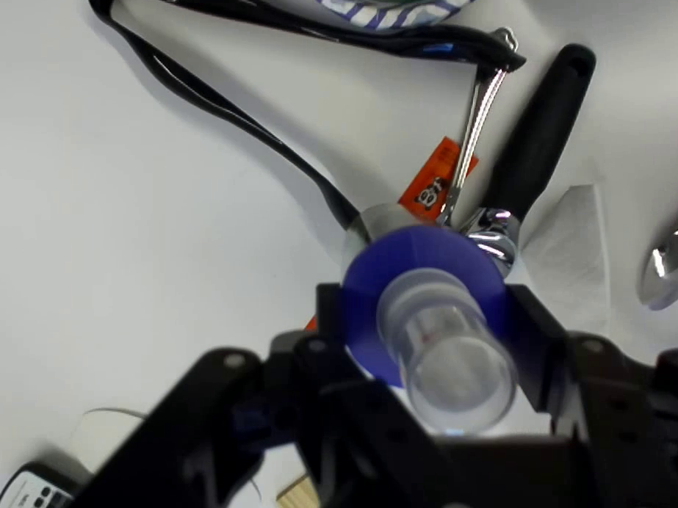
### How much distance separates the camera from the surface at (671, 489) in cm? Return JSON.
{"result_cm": 7.6}

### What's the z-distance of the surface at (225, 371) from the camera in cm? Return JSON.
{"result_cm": 11.2}

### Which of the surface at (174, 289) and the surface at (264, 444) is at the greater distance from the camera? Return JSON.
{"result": "surface at (174, 289)"}

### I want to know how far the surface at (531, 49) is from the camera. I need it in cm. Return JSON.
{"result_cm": 35.9}

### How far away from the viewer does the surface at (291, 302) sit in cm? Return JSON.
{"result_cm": 38.5}

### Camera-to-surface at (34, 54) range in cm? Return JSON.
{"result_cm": 34.9}

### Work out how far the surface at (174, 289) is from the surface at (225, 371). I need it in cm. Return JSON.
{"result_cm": 28.4}

